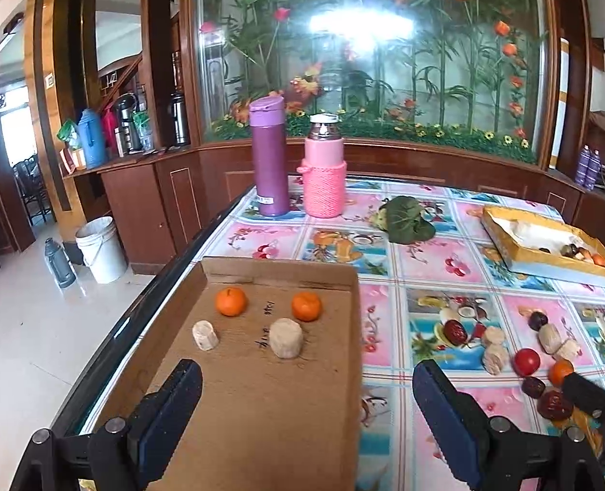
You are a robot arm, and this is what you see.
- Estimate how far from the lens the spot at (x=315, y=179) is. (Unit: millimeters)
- 507mm.
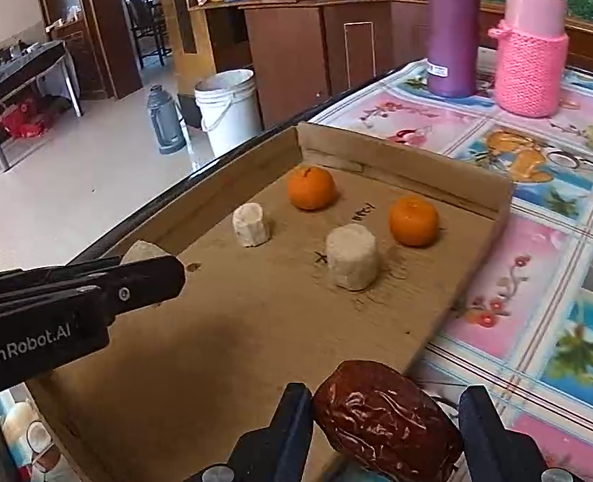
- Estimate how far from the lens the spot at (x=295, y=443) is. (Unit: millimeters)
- 90mm.
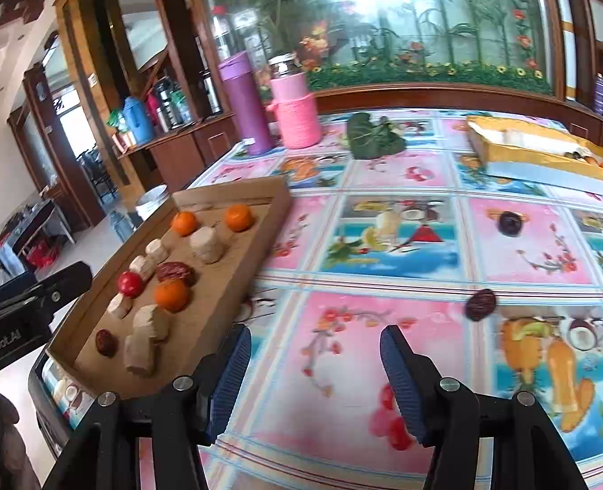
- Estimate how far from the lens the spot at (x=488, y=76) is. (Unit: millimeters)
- 899mm.
